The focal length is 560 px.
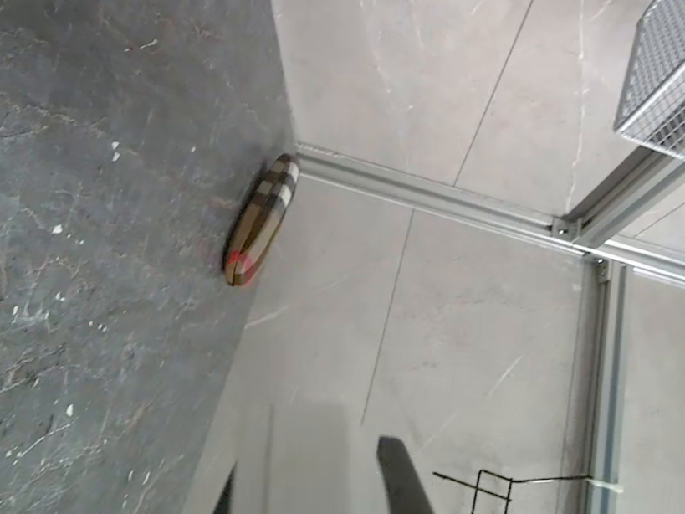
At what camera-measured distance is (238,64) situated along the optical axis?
0.451m

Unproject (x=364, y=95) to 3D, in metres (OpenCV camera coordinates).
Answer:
(0.025, -0.185, 0.660)

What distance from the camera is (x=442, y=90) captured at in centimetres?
60.4

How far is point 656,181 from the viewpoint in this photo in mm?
595

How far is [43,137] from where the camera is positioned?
9.51 inches

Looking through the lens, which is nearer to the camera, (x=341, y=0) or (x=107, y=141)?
(x=107, y=141)

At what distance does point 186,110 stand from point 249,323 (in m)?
0.469

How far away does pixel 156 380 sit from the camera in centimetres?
48.0

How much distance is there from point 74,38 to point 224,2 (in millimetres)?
170

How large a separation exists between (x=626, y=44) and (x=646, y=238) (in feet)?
1.285

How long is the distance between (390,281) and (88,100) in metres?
0.605

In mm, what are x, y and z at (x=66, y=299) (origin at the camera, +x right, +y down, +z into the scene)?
(-149, 19, 304)

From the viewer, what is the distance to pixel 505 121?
2.054 ft

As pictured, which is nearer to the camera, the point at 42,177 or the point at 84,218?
the point at 42,177

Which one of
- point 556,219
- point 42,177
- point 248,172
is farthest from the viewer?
point 556,219

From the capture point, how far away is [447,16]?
19.34 inches

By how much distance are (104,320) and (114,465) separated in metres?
0.140

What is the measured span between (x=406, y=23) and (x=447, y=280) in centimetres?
40.3

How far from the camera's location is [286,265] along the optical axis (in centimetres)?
83.3

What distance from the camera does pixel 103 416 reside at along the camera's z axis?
39.9 cm

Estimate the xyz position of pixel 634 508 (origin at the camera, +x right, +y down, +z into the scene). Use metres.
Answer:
(0.354, 0.278, 0.757)

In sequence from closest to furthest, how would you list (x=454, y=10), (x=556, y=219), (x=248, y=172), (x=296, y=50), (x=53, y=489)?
(x=53, y=489)
(x=454, y=10)
(x=248, y=172)
(x=296, y=50)
(x=556, y=219)

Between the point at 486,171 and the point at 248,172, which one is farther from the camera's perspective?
the point at 486,171
